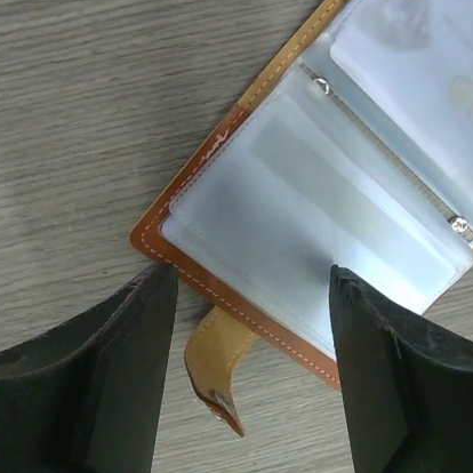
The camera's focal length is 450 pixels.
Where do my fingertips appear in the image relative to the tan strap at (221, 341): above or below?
The fingertips appear above the tan strap at (221, 341) in the image.

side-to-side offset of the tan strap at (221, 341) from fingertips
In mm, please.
11 mm to the left to line up with the tan strap at (221, 341).

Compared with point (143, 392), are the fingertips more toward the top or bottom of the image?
The fingertips are nearer the top of the image than point (143, 392).

